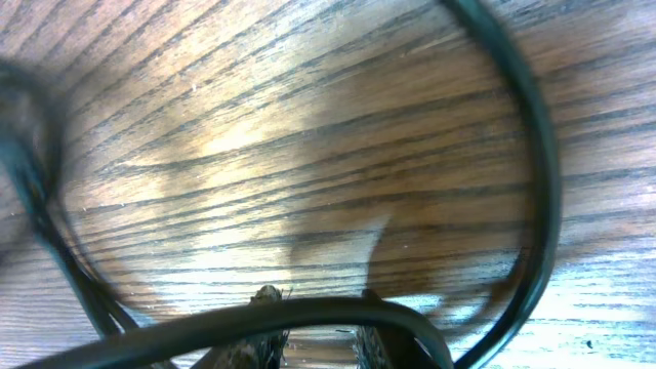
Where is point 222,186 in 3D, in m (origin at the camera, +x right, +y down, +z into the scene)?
(-0.033, 0.001, 0.107)

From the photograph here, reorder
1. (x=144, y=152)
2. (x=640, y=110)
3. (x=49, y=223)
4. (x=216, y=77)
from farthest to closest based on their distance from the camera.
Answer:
1. (x=49, y=223)
2. (x=144, y=152)
3. (x=216, y=77)
4. (x=640, y=110)

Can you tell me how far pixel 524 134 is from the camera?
7.2 centimetres

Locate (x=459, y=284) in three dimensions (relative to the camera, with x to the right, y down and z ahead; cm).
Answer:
(3.7, 2.8, 9.1)

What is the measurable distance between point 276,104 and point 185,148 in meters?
0.038

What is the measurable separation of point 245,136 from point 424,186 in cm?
5.2

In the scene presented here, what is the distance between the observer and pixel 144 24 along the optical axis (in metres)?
0.096

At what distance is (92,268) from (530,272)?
0.574 ft

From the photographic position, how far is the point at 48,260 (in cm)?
16.5

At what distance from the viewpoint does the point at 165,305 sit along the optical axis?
14.3 centimetres

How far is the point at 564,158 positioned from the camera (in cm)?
7.1

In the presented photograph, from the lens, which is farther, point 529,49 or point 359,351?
point 359,351

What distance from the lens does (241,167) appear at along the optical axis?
0.335ft

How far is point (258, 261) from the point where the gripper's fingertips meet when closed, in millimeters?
30

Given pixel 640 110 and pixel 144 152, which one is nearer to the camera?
pixel 640 110

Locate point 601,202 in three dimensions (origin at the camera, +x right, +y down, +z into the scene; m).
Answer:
(0.060, 0.004, 0.072)

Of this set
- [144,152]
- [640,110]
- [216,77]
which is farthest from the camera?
[144,152]

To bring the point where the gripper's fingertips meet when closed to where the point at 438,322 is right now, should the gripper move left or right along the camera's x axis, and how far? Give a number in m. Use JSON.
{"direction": "right", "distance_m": 0.033}

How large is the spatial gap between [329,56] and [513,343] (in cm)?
9.1

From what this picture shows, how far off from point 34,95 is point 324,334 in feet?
0.457

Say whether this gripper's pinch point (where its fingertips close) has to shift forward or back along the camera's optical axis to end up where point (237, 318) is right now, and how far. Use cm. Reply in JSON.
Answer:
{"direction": "back", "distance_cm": 2.5}

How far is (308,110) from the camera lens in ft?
0.289

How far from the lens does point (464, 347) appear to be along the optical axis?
97mm

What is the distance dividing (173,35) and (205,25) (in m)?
0.012

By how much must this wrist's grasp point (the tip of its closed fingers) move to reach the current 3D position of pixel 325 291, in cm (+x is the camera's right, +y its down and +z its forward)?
(0.0, 0.1, 1.3)

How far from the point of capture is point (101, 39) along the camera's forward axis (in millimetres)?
104

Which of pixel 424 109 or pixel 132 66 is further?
pixel 132 66
